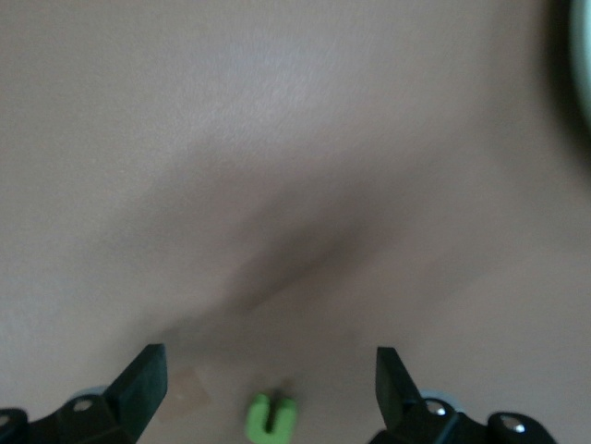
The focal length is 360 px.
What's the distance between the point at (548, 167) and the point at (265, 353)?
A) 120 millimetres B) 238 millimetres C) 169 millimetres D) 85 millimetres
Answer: C
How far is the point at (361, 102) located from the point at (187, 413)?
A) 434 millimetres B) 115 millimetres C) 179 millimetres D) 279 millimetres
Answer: C
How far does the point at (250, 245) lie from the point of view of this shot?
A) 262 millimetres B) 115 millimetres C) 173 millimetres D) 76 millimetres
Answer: C
